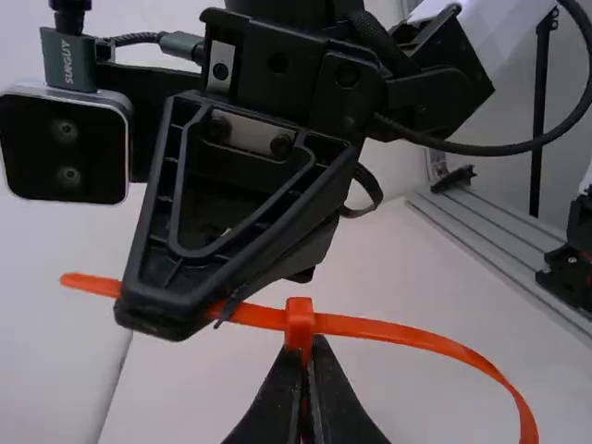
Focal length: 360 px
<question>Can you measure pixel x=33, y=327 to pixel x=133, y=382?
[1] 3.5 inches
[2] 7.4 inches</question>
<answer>2</answer>
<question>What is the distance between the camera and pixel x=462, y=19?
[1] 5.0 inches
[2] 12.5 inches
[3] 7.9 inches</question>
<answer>3</answer>
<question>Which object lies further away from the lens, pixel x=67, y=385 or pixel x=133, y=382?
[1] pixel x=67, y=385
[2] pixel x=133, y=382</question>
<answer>2</answer>
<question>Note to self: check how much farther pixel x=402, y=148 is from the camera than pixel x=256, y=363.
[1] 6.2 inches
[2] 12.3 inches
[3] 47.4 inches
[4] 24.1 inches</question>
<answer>2</answer>
